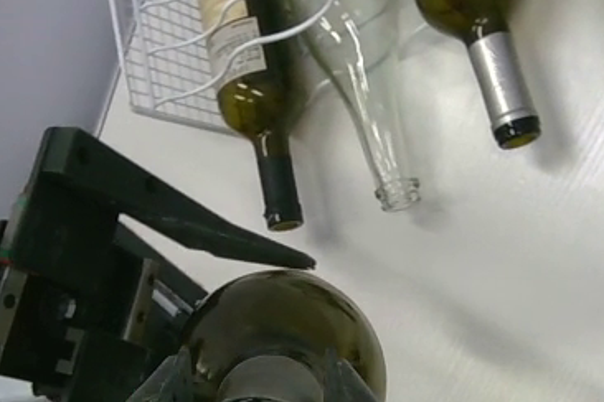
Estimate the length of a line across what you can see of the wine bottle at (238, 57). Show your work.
Actual span ≈ 6.2 cm
Opposite edges: (210, 63), (287, 49)
Span in pixels = √((287 - 210)² + (63 - 49)²) = 78 px
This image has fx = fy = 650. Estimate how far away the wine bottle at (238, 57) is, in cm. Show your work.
Depth = focal length × actual span / span in pixels = 650 × 6.2 / 78 = 51.7 cm
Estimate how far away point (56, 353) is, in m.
0.290
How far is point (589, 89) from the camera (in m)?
0.417
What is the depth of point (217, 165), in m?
0.631
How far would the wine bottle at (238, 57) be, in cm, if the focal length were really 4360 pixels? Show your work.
Depth = focal length × actual span / span in pixels = 4360 × 6.2 / 78 = 346.6 cm
